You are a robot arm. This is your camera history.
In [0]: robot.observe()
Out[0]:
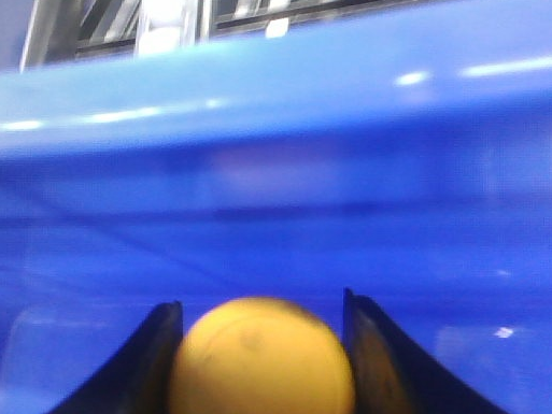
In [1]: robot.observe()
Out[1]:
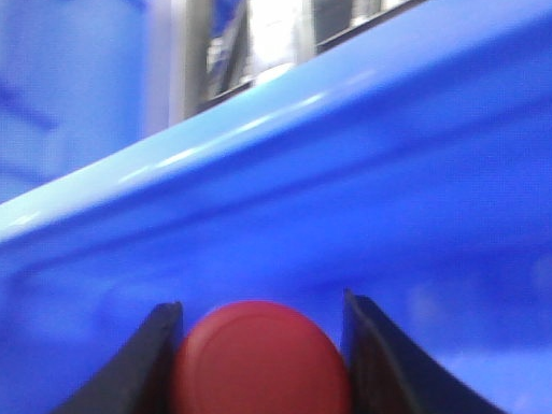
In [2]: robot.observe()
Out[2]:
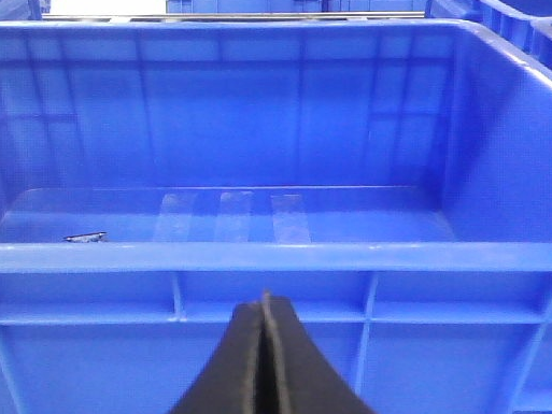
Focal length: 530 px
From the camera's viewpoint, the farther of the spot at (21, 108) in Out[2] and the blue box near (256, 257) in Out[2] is the spot at (21, 108) in Out[2].
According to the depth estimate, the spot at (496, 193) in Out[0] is 0.09 m from the camera.
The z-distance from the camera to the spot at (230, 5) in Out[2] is 1.03 m.
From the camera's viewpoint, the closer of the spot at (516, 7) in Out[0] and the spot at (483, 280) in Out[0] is the spot at (516, 7) in Out[0].
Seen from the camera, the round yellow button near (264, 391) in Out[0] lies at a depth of 0.09 m.
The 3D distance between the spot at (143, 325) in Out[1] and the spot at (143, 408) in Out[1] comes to 0.02 m.
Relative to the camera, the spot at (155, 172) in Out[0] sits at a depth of 0.08 m.
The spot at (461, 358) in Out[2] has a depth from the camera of 0.19 m.
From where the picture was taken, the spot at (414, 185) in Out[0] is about 0.09 m away.
